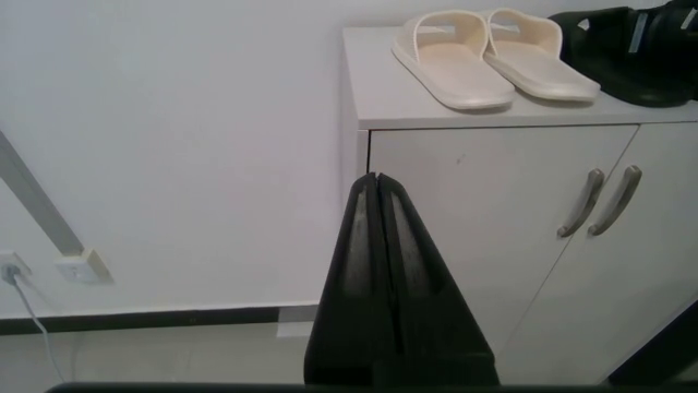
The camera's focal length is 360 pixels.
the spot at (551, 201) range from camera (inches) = 14.2
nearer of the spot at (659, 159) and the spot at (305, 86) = spot at (659, 159)
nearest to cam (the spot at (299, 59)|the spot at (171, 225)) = spot at (299, 59)
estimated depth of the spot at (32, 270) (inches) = 27.9
